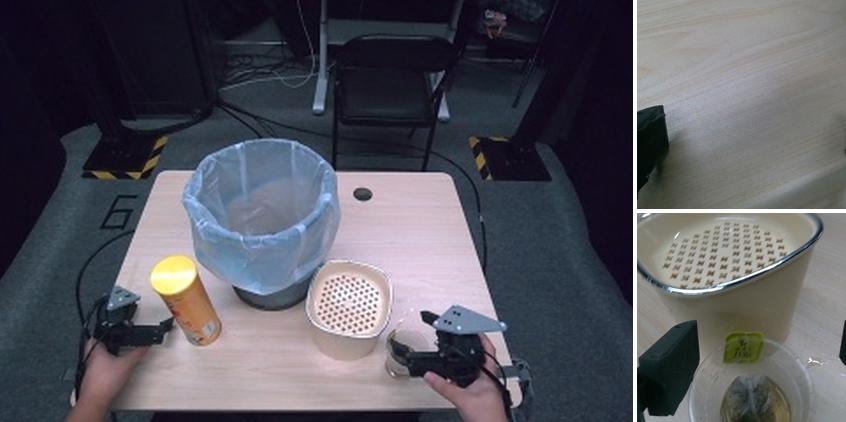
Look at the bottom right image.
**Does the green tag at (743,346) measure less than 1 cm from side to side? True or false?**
False.

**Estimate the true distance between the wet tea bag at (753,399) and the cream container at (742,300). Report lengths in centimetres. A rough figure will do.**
Straight line: 8 cm.

